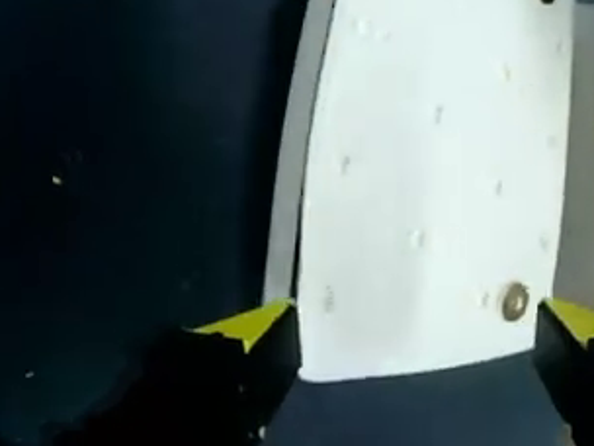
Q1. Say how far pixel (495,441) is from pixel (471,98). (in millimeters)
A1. Approx. 321 mm.

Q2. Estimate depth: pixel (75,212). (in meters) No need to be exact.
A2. Approx. 0.13 m.

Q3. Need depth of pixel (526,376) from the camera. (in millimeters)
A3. Approx. 324 mm.

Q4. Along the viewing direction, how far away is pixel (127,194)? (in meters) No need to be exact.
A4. Approx. 0.14 m.

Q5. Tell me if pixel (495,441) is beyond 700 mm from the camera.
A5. Nope.

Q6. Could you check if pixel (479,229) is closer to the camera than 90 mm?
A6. Nope.

